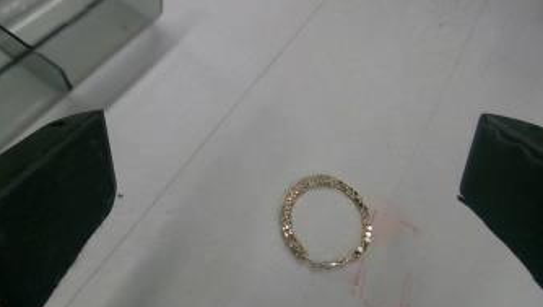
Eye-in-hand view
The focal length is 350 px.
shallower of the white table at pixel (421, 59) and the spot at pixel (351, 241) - The spot at pixel (351, 241)
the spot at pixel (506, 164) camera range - 2.9 inches
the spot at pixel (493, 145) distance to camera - 3.1 inches
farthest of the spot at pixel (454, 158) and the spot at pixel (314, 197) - The spot at pixel (454, 158)
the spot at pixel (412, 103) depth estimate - 8.1 inches
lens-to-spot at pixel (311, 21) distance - 8.4 inches
